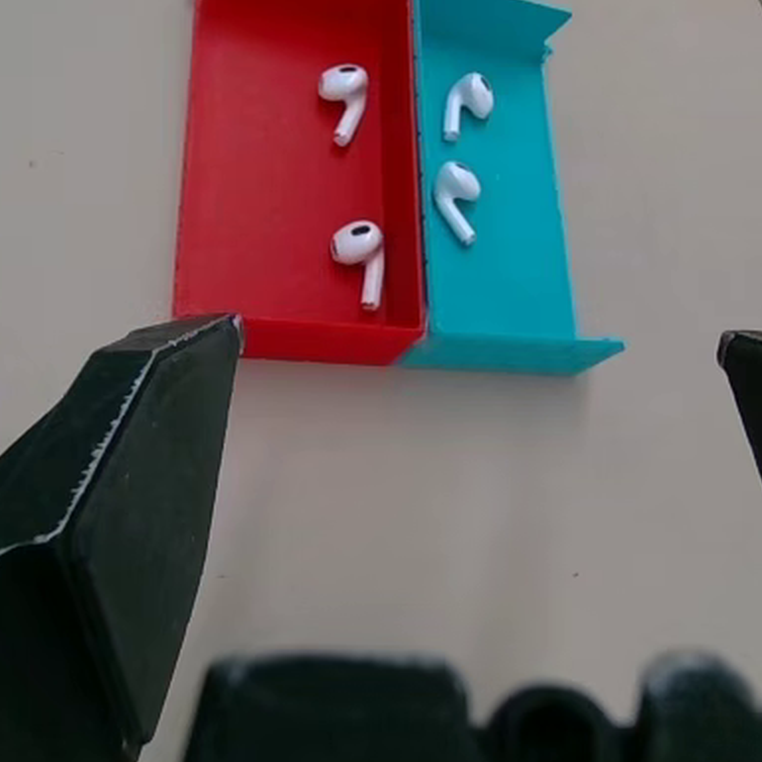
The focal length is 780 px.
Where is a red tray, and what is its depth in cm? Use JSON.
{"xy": [289, 8], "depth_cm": 30.0}
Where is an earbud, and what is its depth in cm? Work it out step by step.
Location: (341, 84)
Edge pixels: (343, 64), (343, 145)
Apparent span = 145 - 64 = 81 px
True span ≈ 3.0 cm
Depth = focal length × true span / apparent span = 780 × 3.0 / 81 = 28.9 cm
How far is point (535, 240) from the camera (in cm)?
30.6
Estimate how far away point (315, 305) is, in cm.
26.1
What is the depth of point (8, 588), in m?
0.055
